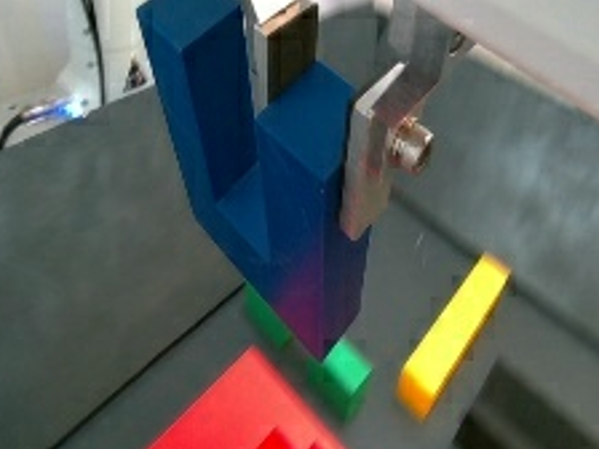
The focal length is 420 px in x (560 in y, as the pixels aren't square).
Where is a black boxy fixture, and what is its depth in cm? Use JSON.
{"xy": [528, 423], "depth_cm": 44.0}
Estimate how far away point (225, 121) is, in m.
0.188
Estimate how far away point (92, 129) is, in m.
0.426
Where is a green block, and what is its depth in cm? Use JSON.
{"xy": [340, 378], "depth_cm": 41.8}
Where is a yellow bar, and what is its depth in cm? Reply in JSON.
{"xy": [447, 340], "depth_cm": 46.7}
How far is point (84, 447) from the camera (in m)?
0.399
